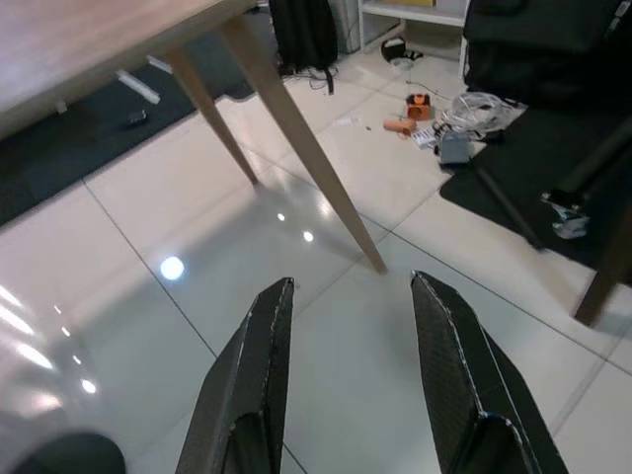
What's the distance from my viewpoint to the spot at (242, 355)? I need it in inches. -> approximately 3.0 in
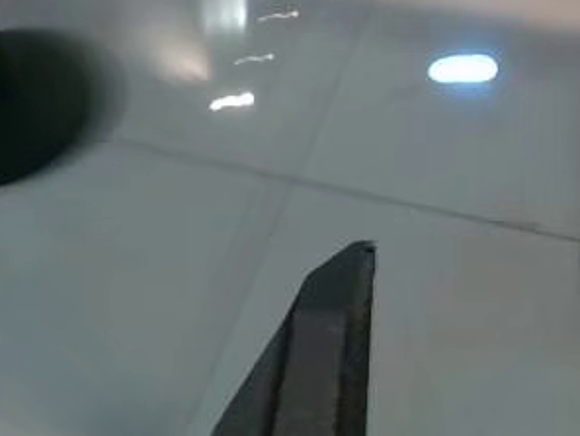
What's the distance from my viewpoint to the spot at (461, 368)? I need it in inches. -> approximately 34.7 in
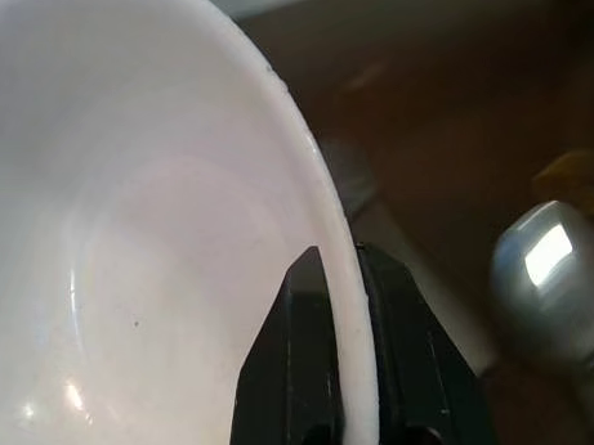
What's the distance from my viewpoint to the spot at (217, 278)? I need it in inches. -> approximately 5.0 in
